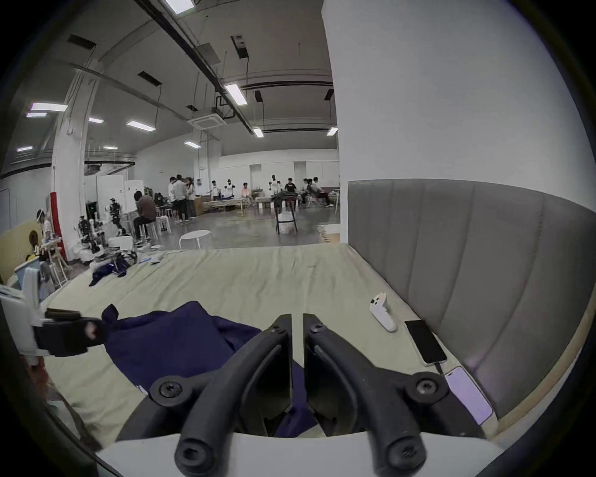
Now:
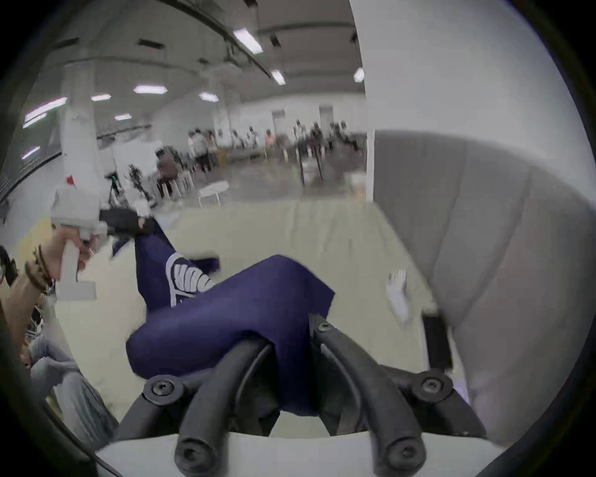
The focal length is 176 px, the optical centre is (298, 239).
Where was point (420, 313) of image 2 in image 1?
[404, 323]
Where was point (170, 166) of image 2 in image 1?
[149, 207]
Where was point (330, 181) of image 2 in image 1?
[304, 232]
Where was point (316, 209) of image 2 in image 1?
[296, 253]
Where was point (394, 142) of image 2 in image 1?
[365, 189]
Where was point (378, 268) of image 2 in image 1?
[360, 296]
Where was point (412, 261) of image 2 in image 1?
[389, 287]
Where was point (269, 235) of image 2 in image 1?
[256, 275]
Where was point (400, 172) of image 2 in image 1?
[371, 214]
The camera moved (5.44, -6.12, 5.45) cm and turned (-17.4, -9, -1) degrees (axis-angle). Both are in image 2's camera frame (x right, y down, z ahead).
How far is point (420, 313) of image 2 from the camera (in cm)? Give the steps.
Match in image 1: (404, 323)
Lens distortion: too large to triangulate
Depth ≈ 34.6 cm
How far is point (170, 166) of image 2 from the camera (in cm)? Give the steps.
Match in image 1: (149, 207)
Lens distortion: too large to triangulate
Depth ≈ 303.5 cm
